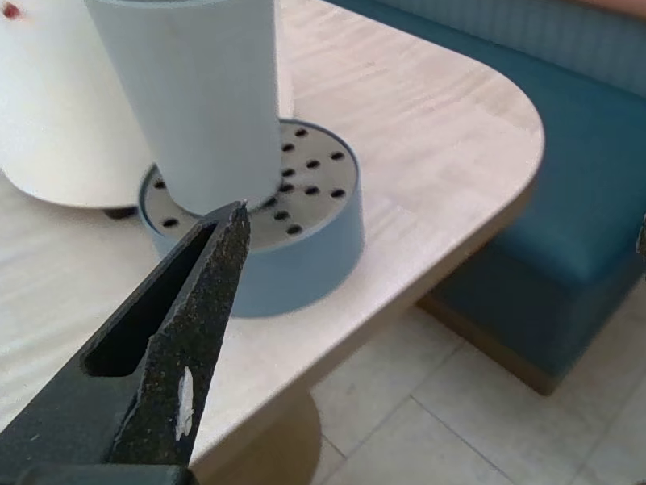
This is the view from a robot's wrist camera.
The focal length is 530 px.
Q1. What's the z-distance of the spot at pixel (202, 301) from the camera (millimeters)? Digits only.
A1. 104

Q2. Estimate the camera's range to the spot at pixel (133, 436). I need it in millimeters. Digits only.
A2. 78

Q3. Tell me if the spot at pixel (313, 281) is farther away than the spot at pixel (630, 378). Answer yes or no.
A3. No

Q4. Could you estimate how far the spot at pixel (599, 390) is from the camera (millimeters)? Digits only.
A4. 967

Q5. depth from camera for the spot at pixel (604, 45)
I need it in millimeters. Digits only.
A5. 942

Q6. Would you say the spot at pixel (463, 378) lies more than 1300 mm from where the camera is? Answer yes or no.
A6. No

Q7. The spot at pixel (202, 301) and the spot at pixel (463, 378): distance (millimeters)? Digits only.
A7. 1010

